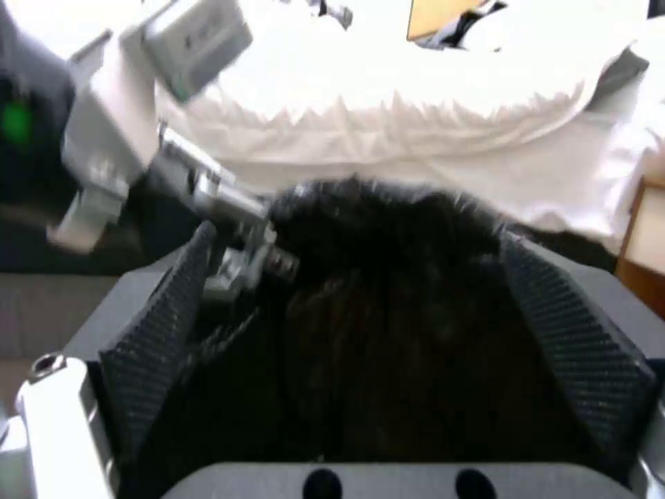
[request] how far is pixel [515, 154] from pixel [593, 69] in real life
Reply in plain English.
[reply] Approximately 21.7 centimeters.
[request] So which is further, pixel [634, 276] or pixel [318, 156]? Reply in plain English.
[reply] Pixel [634, 276], I'd say.
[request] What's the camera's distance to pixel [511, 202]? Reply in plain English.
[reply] Pixel [511, 202] sits about 67.8 centimeters away.
